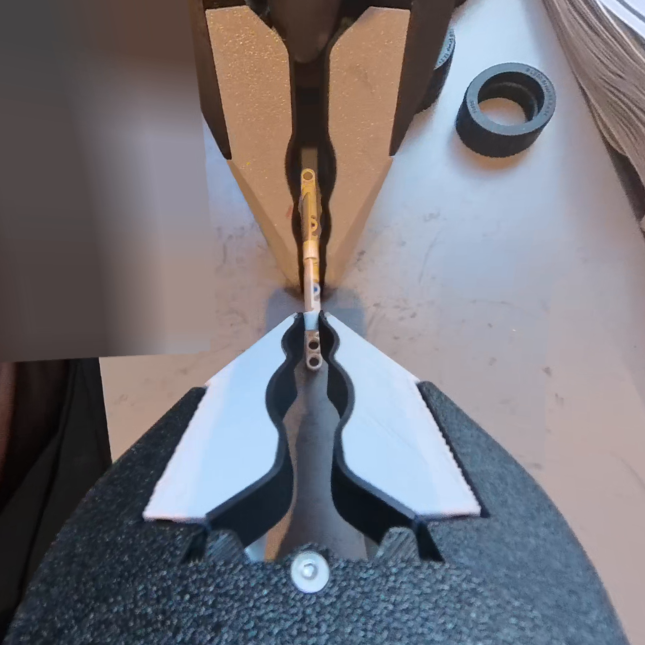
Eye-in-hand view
The estimated depth of the spot at pixel column 295, row 291 from the camera is 175 mm.
The segment joining the spot at pixel column 381, row 40 and the spot at pixel column 295, row 291 has a length of 99 mm.
Depth-wise, the spot at pixel column 428, row 229 exceeds the spot at pixel column 272, row 198 by 40 mm.
The spot at pixel column 518, row 351 is at a depth of 161 mm.
Taking depth into account, the spot at pixel column 272, row 198 and the spot at pixel column 405, row 64 are 63 mm apart.
Between the spot at pixel column 363, row 583 and the spot at pixel column 381, row 40, the one lying at greater depth is the spot at pixel column 381, row 40.
